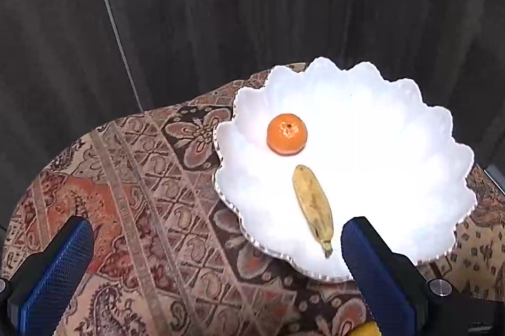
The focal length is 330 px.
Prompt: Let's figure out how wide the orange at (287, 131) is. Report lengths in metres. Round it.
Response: The orange at (287, 131): about 0.05 metres.

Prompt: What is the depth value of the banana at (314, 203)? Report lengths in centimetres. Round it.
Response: Roughly 30 centimetres.

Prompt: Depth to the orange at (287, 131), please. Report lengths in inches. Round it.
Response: That's 14 inches.

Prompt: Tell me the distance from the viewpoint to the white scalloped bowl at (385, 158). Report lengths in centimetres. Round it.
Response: 36 centimetres, roughly.

